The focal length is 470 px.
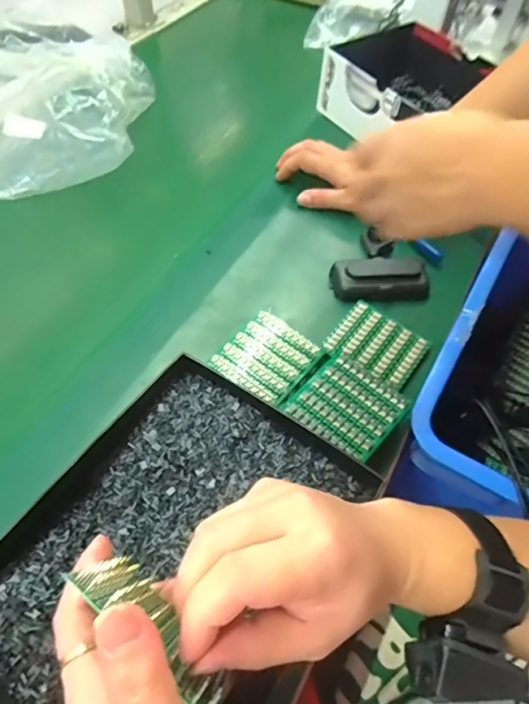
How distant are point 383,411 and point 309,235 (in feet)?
0.847

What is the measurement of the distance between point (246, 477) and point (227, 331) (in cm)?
18.4

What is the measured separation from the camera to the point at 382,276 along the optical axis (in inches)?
20.38

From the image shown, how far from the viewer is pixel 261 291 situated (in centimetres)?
52.4

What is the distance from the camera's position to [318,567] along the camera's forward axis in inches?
7.97

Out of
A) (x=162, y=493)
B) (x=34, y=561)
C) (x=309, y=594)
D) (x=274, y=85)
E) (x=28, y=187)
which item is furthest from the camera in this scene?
(x=274, y=85)

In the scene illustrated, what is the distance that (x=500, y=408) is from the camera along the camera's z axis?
2.366ft

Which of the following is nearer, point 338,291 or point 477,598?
point 477,598

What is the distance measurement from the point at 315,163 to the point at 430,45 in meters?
0.339

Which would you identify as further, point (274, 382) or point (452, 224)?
point (274, 382)

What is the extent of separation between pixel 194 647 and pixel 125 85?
0.778 m

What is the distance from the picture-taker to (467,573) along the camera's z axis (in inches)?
10.32

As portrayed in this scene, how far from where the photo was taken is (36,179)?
61.9cm

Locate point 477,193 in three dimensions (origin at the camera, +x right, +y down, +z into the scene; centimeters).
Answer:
(14.0, -10.4, 31.0)

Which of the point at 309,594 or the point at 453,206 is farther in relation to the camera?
the point at 453,206

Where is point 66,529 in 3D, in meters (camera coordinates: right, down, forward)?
(-0.135, 0.121, 0.320)

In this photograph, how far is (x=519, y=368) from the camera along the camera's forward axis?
75.6 centimetres

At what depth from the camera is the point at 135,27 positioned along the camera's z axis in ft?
2.935

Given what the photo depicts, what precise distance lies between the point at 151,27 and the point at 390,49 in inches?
18.43

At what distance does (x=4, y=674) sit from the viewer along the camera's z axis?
272 millimetres

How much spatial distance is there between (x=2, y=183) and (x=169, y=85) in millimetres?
913

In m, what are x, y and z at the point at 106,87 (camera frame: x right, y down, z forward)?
(-0.208, -0.347, 0.622)

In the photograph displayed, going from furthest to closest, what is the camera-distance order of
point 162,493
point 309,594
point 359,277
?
1. point 359,277
2. point 162,493
3. point 309,594
